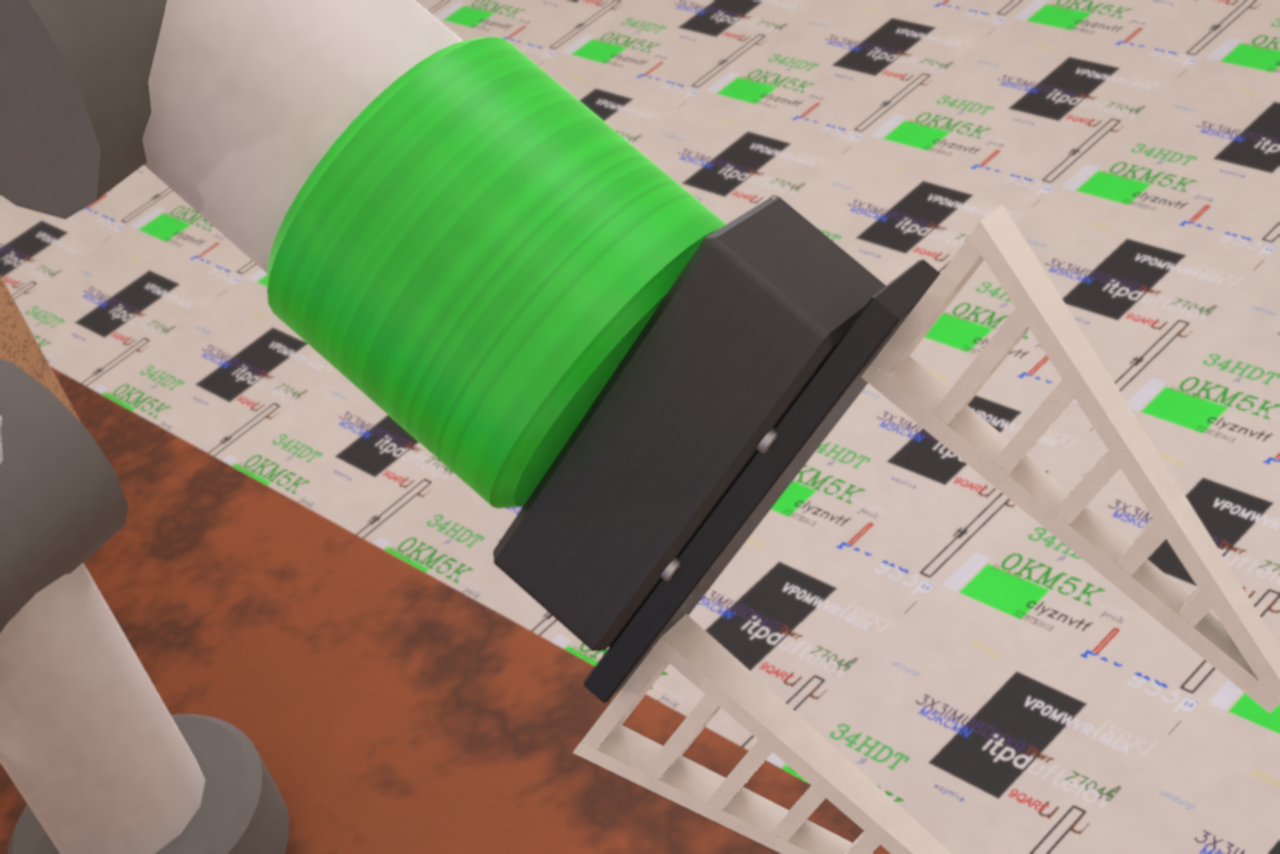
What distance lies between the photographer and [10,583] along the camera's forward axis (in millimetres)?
670

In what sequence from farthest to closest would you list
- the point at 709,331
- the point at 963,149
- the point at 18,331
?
the point at 963,149
the point at 18,331
the point at 709,331

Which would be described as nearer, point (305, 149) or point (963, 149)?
point (305, 149)

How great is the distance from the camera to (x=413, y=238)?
367 mm

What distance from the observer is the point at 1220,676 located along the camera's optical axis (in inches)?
61.27

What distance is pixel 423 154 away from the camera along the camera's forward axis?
1.207 feet

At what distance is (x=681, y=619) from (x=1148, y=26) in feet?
6.505

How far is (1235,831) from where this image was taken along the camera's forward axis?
1449mm

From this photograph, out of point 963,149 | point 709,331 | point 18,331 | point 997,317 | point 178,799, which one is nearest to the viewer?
point 709,331

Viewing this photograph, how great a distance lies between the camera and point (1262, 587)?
161.2 centimetres

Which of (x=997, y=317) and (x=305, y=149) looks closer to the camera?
(x=305, y=149)

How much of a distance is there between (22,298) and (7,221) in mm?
198

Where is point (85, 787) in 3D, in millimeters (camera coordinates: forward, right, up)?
(729, -187, -121)

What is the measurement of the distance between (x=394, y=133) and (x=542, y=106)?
0.091 ft

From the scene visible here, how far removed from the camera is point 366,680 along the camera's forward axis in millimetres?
847

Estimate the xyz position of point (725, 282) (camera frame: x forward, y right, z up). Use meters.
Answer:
(0.360, 0.014, 0.024)

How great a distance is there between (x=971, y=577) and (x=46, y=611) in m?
1.108

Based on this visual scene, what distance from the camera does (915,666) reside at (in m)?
1.644

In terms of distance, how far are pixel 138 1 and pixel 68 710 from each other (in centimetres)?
38.6

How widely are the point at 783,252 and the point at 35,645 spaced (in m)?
0.405

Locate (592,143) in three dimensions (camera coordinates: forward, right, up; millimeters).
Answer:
(379, -8, 50)

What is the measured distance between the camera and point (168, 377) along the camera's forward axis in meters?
2.245
